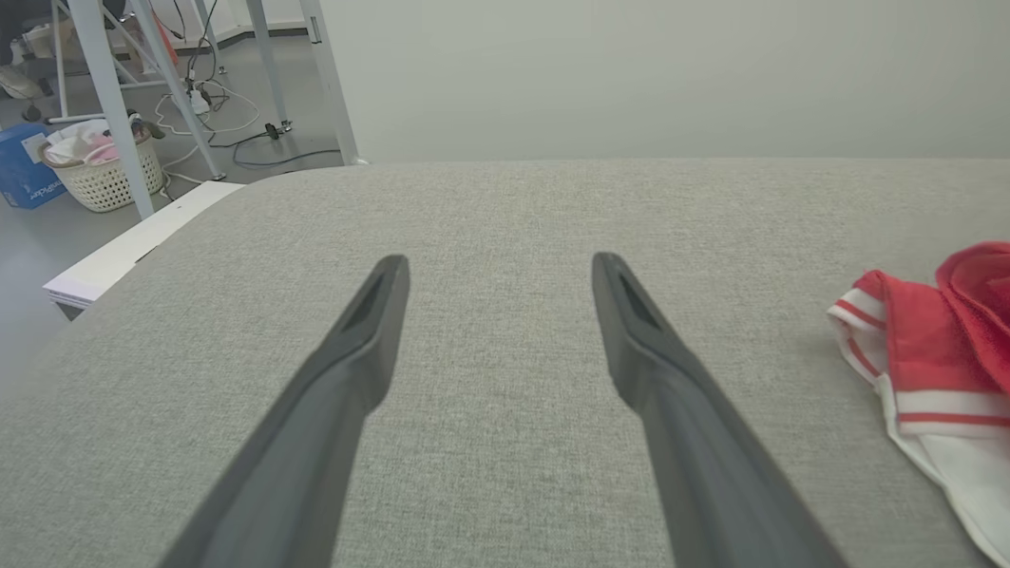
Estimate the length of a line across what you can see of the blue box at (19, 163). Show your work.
True span: about 21.5 cm
Edge pixels: (7, 130), (35, 206)
Span in the image = sqrt((35 - 7)^2 + (206 - 130)^2) = 81 px
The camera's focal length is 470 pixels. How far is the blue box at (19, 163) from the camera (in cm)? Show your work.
Depth = focal length * true span / span in the image = 470 * 21.5 / 81 = 124.8 cm
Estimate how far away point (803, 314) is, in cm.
23.9
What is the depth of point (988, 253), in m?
0.18
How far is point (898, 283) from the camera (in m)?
0.18
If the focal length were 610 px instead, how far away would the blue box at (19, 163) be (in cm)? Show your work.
Depth = focal length * true span / span in the image = 610 * 21.5 / 81 = 161.9 cm
